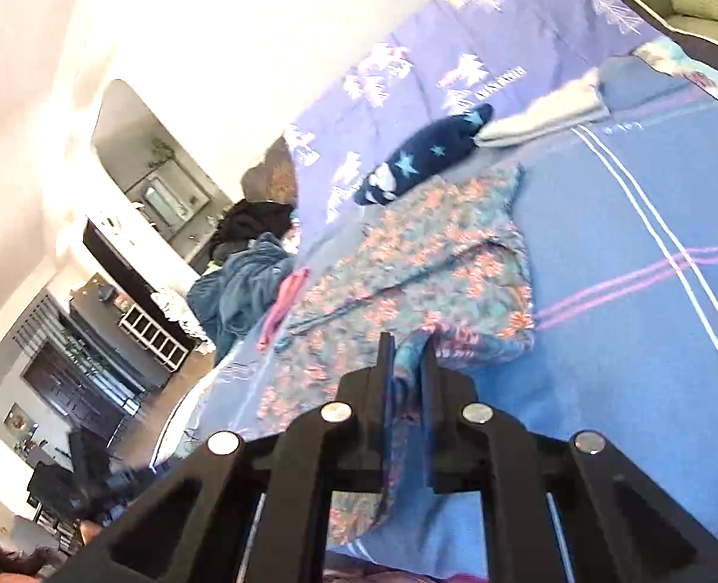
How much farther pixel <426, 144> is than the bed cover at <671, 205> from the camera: 0.42 m.
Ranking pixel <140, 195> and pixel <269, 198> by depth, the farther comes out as pixel <140, 195>.
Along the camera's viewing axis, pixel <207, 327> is 1.53 m out.
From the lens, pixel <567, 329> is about 0.23 m away.
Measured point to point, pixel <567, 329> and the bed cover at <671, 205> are 0.16 m apart.
